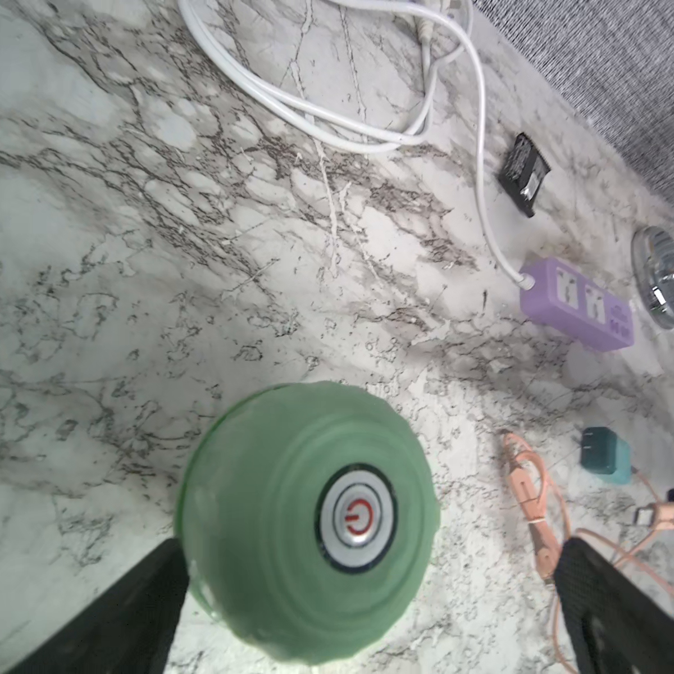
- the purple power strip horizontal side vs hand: right
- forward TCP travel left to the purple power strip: 27.5cm
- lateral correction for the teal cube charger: right: 22.6cm
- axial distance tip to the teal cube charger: 20.7cm
